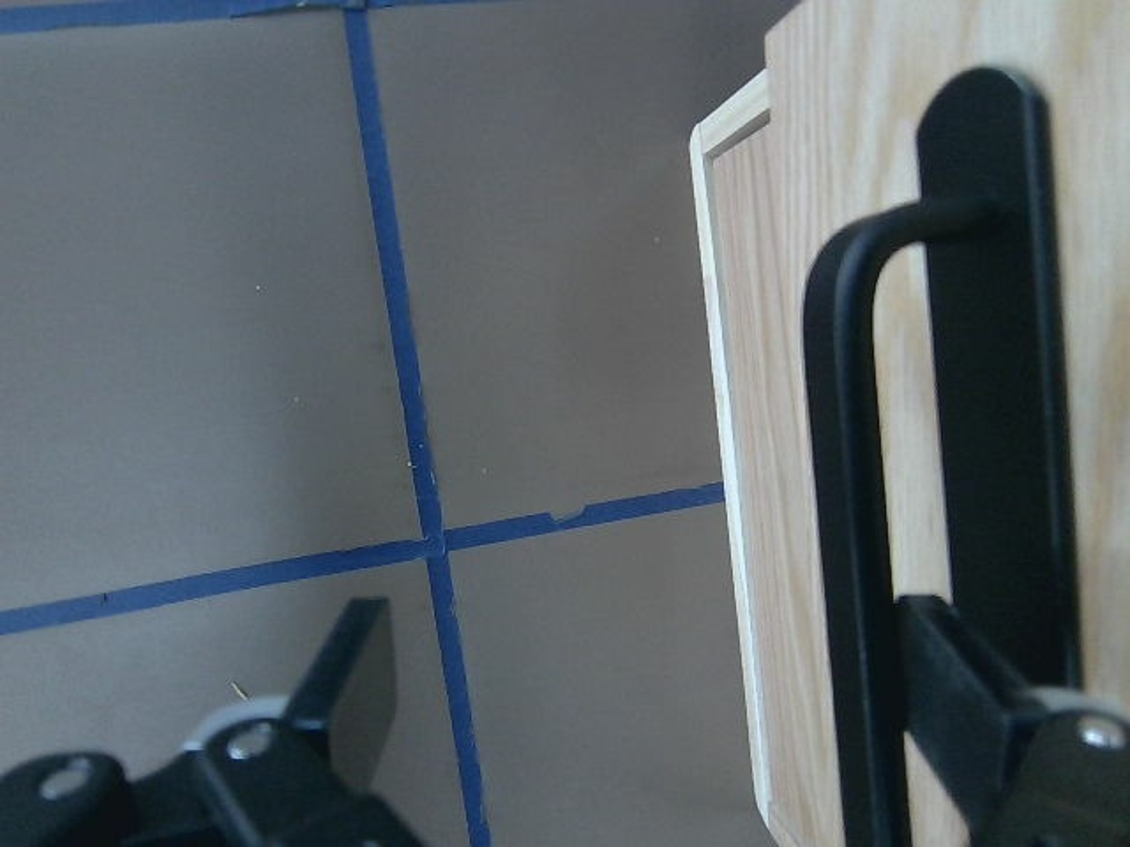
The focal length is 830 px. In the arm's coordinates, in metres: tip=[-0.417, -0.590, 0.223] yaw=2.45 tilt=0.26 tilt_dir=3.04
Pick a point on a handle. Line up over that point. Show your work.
Handle: pixel (846, 532)
Spot straight below the gripper: (509, 477)
Gap right in the image ~ 0.032 m
Gap up in the image ~ 0.020 m (measured in the arm's xy plane; from this camera angle, the point appears below the landing spot)
Image right, in the arm's axes = (cos(yaw), sin(yaw)) = (cos(2.45), sin(2.45)) = (-0.770, 0.638)
Image up, in the arm's axes = (-sin(yaw), cos(yaw)) = (-0.638, -0.770)
Move = gap right * image right + gap up * image up = 0.032 * (-0.770, 0.638) + 0.020 * (-0.638, -0.770) = (-0.037, 0.005) m
New position = tip + move = (-0.417, -0.590) + (-0.037, 0.005) = (-0.454, -0.585) m
Length of the move = sqrt((-0.037)**2 + 0.005**2) = 0.037 m
Lined up to begin with (within 0.02 m)? 0.037 >= 0.02, so no
